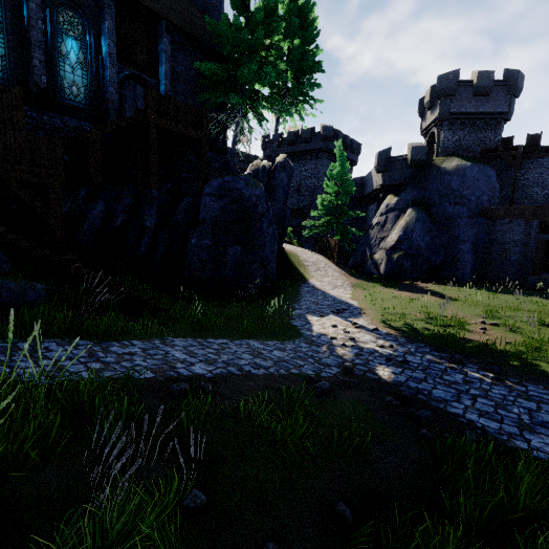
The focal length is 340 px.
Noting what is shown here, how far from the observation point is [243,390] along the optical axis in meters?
6.04

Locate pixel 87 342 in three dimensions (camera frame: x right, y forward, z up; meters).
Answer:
(-4.02, 7.06, -1.46)

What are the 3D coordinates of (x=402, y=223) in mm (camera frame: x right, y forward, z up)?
(10652, 28358, 4163)

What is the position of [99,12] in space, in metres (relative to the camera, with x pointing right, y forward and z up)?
(-7.80, 15.30, 11.60)

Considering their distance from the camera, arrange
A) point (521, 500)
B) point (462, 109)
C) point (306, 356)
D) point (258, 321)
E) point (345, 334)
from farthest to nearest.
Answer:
point (462, 109), point (258, 321), point (345, 334), point (306, 356), point (521, 500)

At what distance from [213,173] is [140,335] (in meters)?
14.7

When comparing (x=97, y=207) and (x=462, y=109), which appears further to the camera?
(x=462, y=109)

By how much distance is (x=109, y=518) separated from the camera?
2.95 metres

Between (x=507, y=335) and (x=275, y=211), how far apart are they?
1541 centimetres

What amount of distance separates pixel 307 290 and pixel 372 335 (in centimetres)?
904

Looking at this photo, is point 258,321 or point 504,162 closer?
point 258,321

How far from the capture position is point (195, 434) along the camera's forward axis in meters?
4.35

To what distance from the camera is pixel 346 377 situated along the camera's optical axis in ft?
26.3

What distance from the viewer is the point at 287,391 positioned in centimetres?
643

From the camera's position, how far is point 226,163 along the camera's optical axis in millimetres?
21940

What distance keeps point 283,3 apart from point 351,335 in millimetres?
23148

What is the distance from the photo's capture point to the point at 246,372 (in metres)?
6.92

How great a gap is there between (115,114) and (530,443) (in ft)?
61.2

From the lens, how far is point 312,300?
17.7m

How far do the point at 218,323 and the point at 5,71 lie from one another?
40.8ft

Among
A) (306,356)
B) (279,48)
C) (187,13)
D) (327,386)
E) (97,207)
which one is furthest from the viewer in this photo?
(279,48)

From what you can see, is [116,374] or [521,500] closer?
[521,500]

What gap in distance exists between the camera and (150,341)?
8.07m
